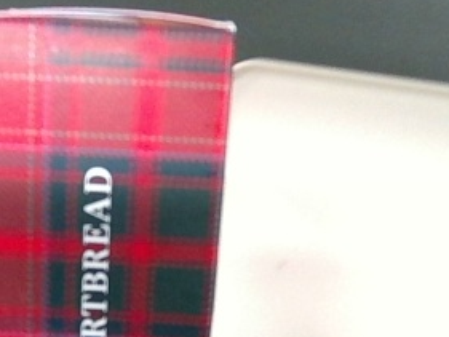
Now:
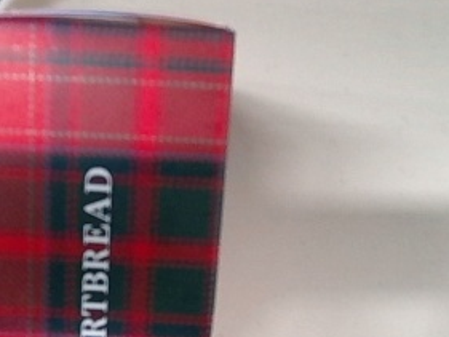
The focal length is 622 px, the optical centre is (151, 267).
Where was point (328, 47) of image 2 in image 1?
[358, 114]
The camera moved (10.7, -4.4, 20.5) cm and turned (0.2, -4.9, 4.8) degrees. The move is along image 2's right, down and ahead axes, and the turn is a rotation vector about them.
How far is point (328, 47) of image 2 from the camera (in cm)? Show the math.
In image 1: (358, 114)
Lens distortion: small
With the camera's turn undone = (358, 114) rotated by (-0.2, 4.9, -4.8) degrees = (405, 92)
Shift in x = 405 - 328 = 77 px
Pixels from centre = 405 - 151 = 254 px
Depth = (focal length * move right - pixels from centre * move ahead) / shift = (622 * 10.7 - 254 * 20.5) / 77 = (6655.4 - 5207) / 77 = 1448.4 / 77 = 18.8 cm
